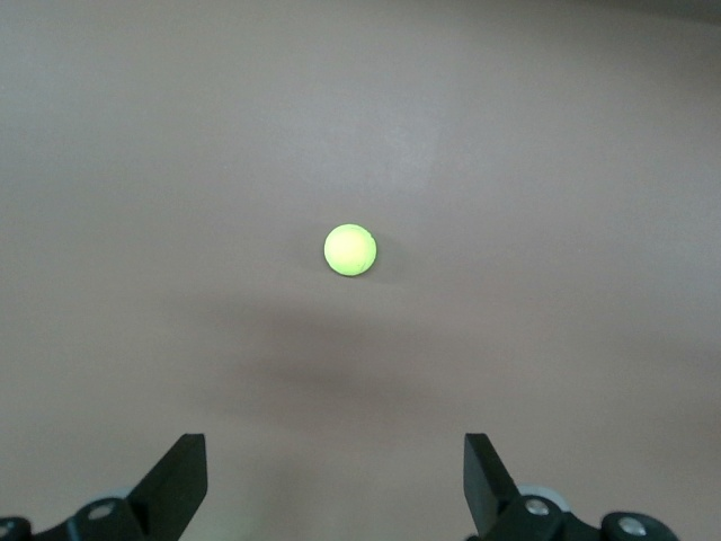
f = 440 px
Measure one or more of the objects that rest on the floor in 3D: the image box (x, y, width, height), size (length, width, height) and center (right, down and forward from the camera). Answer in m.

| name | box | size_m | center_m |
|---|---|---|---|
| yellow-green tennis ball | [324, 224, 53, 52] | [0.065, 0.063, 0.039] | [-0.012, -0.026, 0.570] |

